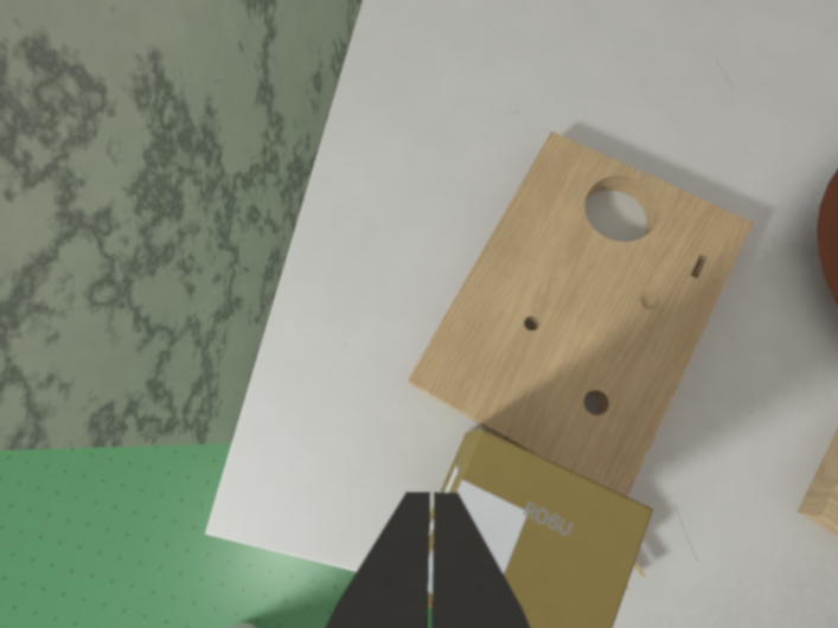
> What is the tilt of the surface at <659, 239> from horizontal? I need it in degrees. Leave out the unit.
0
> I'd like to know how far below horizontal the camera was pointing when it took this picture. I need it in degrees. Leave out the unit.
75
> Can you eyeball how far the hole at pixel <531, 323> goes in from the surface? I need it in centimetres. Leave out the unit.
1.3
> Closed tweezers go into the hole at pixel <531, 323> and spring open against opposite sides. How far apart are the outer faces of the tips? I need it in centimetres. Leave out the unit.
1.0
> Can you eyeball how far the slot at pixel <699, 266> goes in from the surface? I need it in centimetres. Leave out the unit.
0.9
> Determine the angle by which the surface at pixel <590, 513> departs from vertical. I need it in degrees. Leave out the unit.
90
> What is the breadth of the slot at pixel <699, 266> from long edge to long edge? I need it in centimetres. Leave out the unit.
0.5
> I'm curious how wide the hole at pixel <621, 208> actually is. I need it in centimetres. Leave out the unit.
5.2
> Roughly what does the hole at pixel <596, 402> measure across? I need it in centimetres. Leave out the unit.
1.6
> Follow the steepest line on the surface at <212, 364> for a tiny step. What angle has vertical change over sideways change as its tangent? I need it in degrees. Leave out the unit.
90
